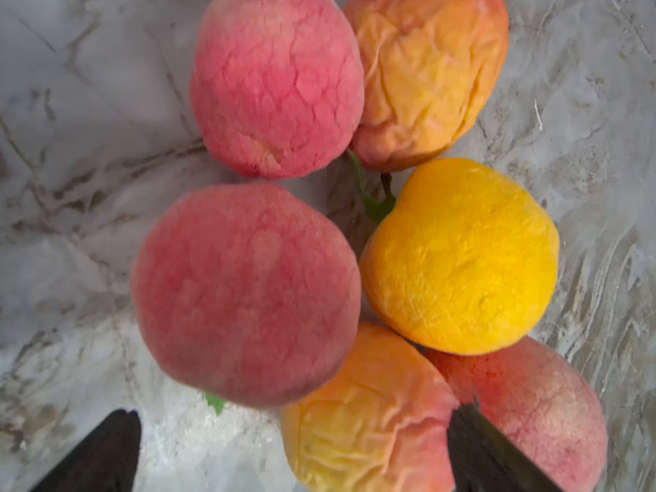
Is it accurate to tell a viewer of this photo that the round pink-blushed peach near <539, 401> sits on the right side of the speckled pink peach near <275, 87>?
=> yes
Tap the speckled pink peach near <275, 87> on its side nearest the round pink-blushed peach near <539, 401>. Does it scoot right or left as the camera sees it?
=> left
